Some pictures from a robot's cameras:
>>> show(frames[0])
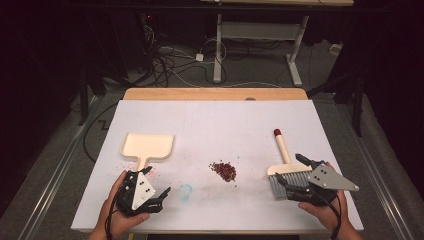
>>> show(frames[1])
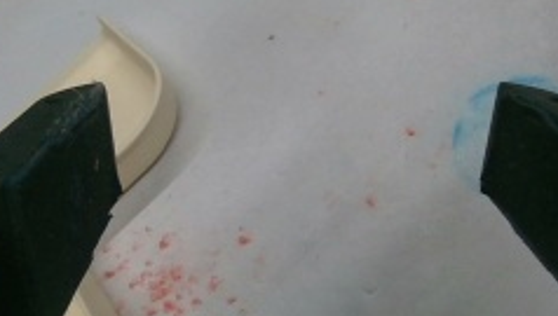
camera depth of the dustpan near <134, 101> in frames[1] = 24 centimeters
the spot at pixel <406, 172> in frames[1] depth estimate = 17 centimeters
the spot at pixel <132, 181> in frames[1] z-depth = 21 centimeters
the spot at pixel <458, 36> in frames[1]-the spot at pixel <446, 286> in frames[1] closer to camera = the spot at pixel <446, 286> in frames[1]
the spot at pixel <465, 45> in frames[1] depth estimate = 19 centimeters
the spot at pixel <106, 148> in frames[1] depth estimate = 10 centimeters
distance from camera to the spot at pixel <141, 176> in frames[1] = 21 centimeters
